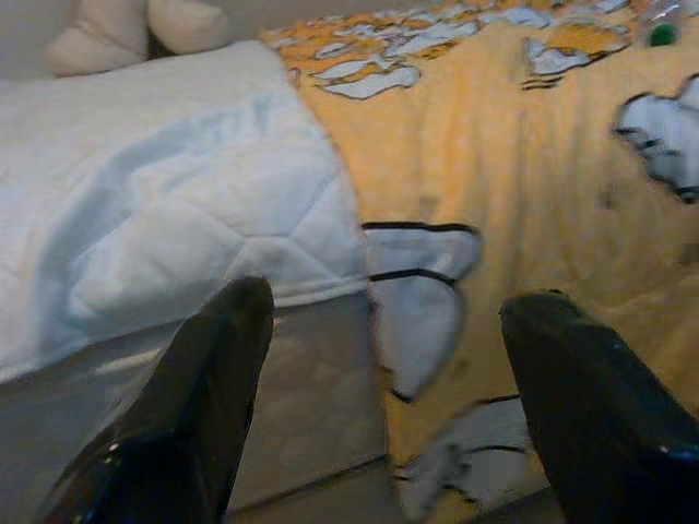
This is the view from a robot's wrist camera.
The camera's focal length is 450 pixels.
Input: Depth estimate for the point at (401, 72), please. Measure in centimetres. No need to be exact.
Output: 57 centimeters
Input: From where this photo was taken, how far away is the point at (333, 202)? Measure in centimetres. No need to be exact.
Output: 39 centimeters
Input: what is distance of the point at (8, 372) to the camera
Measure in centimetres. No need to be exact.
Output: 30 centimeters
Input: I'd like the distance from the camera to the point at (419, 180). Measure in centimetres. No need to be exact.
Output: 40 centimeters
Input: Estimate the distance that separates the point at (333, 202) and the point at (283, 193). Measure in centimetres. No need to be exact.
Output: 4 centimeters
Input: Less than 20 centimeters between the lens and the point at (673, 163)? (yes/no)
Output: no
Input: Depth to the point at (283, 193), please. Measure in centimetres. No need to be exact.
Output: 39 centimeters
